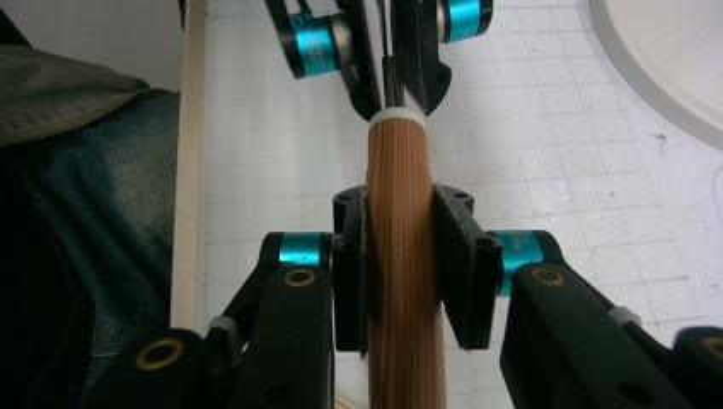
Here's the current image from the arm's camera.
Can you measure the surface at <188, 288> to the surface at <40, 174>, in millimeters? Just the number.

184

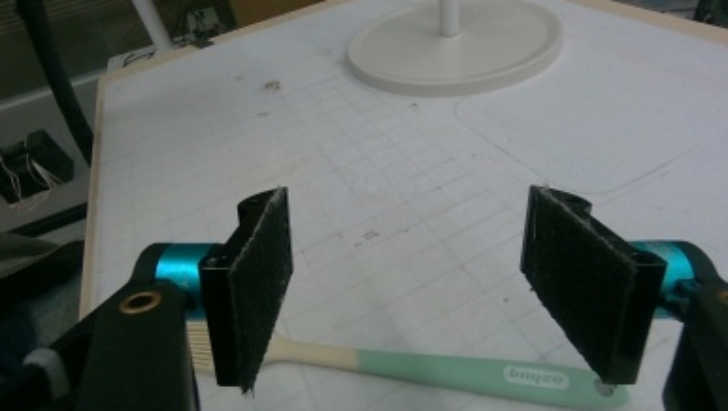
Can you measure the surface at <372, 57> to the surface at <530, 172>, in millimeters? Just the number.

208

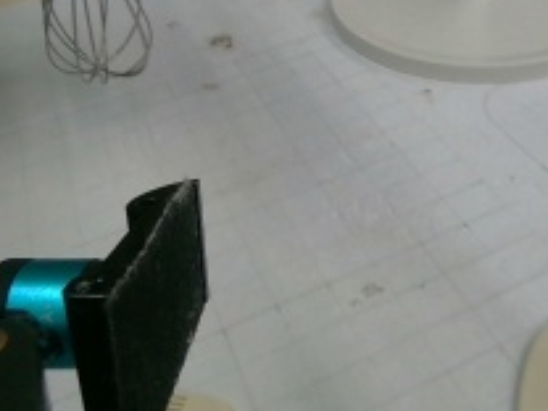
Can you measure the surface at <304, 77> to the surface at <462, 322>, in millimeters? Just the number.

195

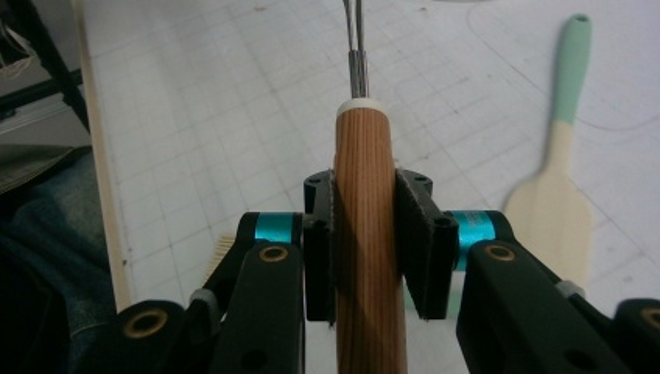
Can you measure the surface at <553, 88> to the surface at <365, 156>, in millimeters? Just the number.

195

